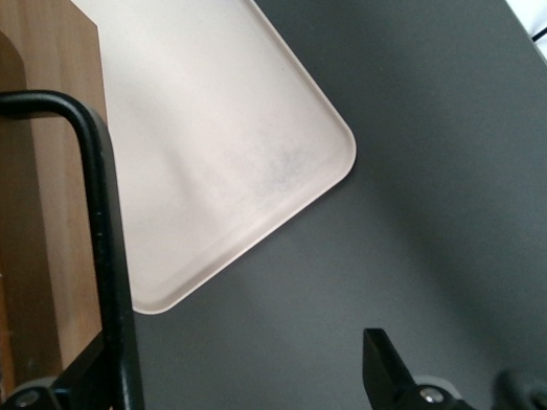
What distance separates point <384, 50> from the handle bar at pixel <103, 241>? A rough figure will do.
331 millimetres

What's the spatial distance between point <218, 52> and point <482, 57>? A rough figure will do.
246 millimetres

Point <366, 238> from point <519, 229>, distance? A rough figure will do.
146 millimetres

Roughly how far is point <169, 228> from point <448, 91> in the actual scene? A rough figure will do.
292 millimetres

